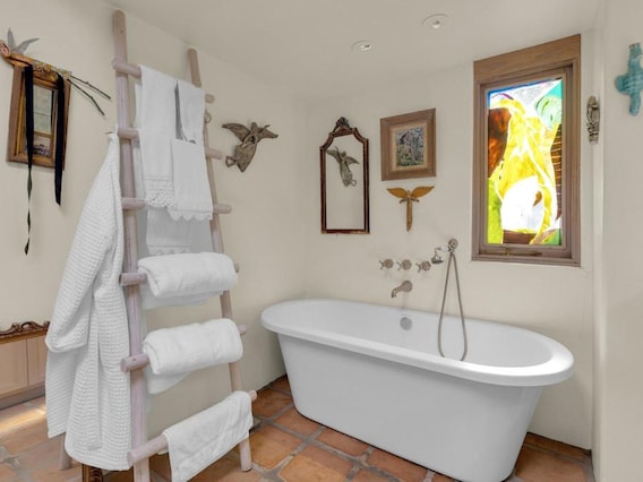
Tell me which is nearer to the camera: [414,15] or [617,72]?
[617,72]

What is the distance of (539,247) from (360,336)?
53.5 inches

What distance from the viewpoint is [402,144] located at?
2.42m

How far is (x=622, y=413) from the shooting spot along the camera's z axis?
4.13 feet

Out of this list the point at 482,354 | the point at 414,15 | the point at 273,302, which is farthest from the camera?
the point at 273,302

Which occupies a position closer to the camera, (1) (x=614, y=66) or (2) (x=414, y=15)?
(1) (x=614, y=66)

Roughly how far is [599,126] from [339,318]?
6.41 feet

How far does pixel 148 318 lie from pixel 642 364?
7.17ft

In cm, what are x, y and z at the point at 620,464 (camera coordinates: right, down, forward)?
(116, 86, 126)

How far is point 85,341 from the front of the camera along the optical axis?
4.32 feet

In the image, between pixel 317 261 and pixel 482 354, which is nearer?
pixel 482 354

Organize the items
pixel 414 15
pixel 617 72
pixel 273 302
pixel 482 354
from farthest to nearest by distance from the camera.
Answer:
pixel 273 302 → pixel 482 354 → pixel 414 15 → pixel 617 72

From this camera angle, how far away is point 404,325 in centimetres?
234

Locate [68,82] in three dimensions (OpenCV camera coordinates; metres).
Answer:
(-1.12, -0.71, 1.49)

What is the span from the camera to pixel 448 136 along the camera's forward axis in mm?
2239

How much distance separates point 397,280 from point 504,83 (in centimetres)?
149

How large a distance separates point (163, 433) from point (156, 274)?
684 mm

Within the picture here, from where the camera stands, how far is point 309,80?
2.44 meters

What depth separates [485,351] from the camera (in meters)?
2.04

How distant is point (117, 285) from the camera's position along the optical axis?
1334 mm

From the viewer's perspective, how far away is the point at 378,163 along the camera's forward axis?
8.37 ft

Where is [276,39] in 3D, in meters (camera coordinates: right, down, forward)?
(-0.25, -1.15, 1.89)

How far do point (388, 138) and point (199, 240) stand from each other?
1.56 meters
